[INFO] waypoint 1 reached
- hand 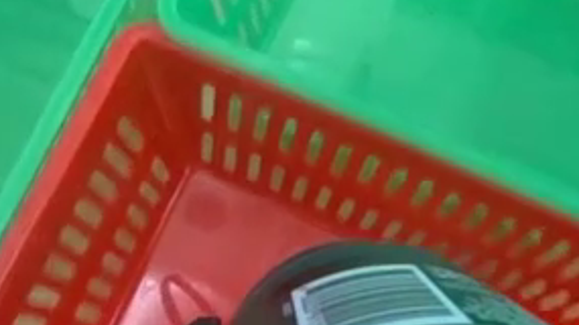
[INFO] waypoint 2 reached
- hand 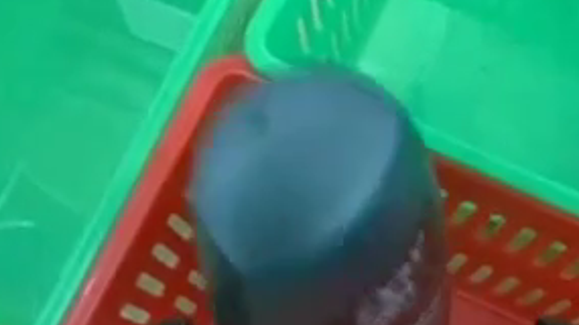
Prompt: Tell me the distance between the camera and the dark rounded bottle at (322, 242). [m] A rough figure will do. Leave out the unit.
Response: 0.07

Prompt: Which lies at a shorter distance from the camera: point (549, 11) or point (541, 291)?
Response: point (541, 291)

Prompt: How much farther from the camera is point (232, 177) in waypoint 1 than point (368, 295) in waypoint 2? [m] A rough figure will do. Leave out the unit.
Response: 0.12

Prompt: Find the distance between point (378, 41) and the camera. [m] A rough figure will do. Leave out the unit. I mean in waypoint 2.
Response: 0.21

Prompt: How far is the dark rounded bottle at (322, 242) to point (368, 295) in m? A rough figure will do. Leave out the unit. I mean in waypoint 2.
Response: 0.01

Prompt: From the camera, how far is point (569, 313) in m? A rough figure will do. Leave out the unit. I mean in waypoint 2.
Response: 0.16

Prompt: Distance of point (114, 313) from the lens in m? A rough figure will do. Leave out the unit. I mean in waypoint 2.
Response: 0.13

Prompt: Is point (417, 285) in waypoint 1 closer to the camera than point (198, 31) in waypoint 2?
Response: Yes

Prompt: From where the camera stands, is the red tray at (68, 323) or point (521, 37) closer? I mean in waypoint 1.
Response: red tray at (68, 323)

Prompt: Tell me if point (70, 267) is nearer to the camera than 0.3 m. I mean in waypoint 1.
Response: Yes

